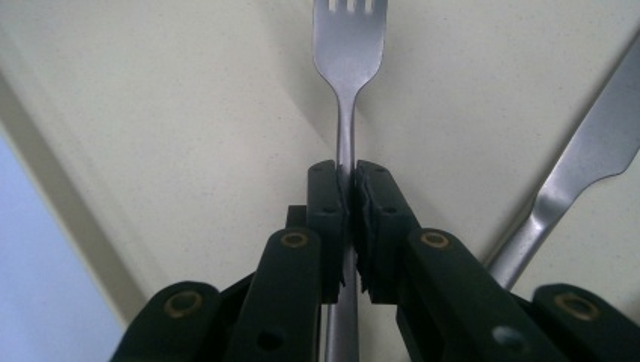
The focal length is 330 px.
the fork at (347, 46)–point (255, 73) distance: 5.0 cm
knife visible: 1
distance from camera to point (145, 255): 12.8 cm
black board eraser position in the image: not in this picture
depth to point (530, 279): 11.6 cm
